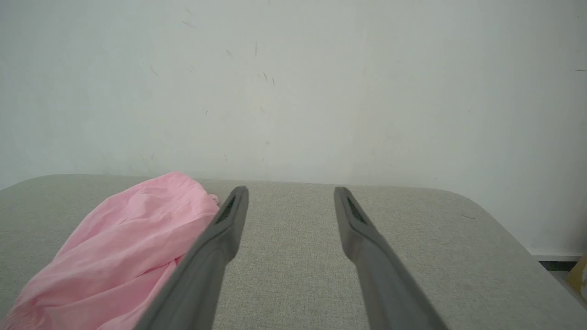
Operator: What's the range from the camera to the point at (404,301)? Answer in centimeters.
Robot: 5.7 centimeters
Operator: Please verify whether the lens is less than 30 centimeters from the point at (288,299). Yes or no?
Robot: yes
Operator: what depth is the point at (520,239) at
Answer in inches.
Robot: 25.3 inches
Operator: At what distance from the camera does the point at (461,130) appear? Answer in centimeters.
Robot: 52.7 centimeters
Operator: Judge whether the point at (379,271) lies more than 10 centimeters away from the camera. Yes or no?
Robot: no
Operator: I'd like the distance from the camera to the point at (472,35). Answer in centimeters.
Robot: 43.7 centimeters
